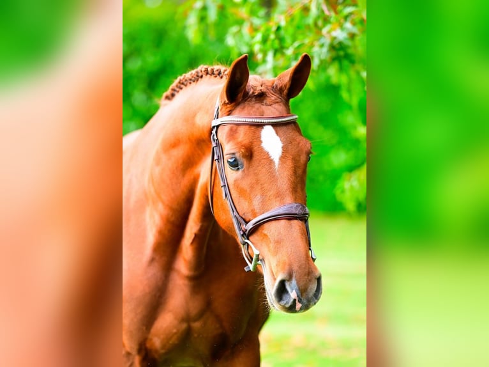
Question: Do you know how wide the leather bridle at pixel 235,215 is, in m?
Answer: 0.25 metres

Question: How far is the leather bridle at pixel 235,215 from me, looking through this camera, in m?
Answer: 2.06 metres

